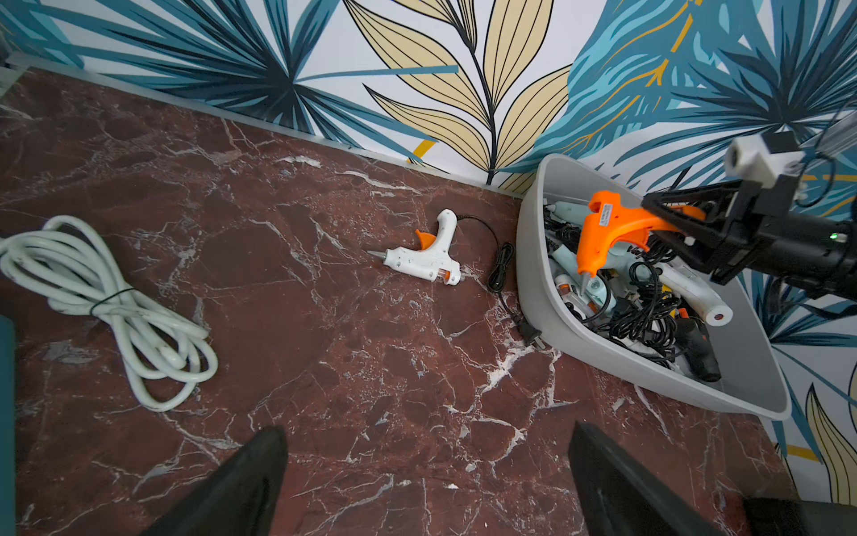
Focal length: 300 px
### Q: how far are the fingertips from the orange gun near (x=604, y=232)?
34 cm.

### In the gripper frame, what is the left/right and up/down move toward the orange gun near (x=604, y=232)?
Right by 20 cm, down by 4 cm.

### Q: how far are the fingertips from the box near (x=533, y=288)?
34 cm.

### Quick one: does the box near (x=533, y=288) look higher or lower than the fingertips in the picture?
Higher.

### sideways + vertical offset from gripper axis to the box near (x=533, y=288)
Right by 14 cm, down by 12 cm.

